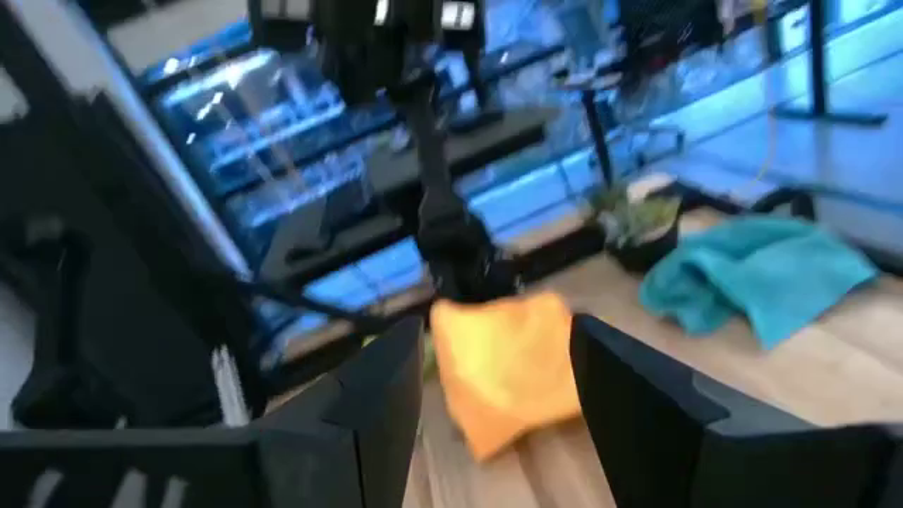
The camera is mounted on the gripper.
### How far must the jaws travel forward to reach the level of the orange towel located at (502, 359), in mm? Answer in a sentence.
For the fingertips to be even with the orange towel located at (502, 359), the arm must advance 316 millimetres.

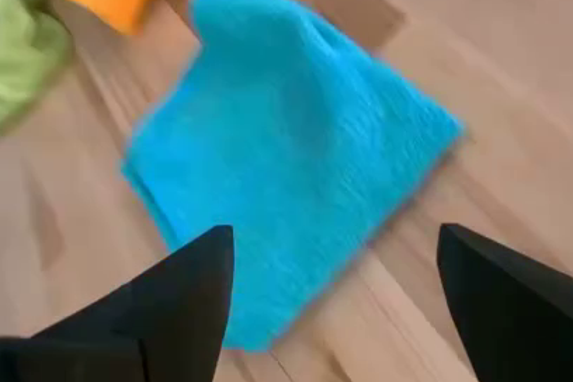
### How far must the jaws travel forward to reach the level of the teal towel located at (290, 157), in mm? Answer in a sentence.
For the fingertips to be even with the teal towel located at (290, 157), the arm must advance 118 millimetres.

